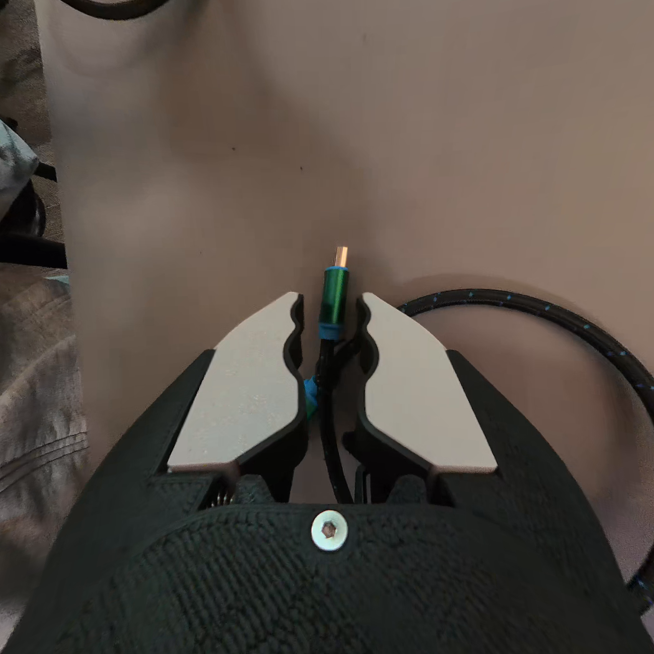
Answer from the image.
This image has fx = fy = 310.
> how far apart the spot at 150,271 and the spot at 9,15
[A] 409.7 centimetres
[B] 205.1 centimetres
[B] 205.1 centimetres
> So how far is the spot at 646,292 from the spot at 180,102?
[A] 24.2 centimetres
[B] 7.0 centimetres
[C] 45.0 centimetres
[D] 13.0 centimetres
[A] 24.2 centimetres
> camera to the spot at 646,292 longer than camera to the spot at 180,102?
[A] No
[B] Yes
[A] No
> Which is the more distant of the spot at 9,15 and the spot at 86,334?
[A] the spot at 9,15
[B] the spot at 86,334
[A] the spot at 9,15
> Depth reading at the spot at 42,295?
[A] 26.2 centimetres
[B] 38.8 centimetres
[A] 26.2 centimetres
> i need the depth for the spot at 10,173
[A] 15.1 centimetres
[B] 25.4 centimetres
[B] 25.4 centimetres
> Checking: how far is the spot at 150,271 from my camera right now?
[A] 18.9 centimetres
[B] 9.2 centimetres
[A] 18.9 centimetres
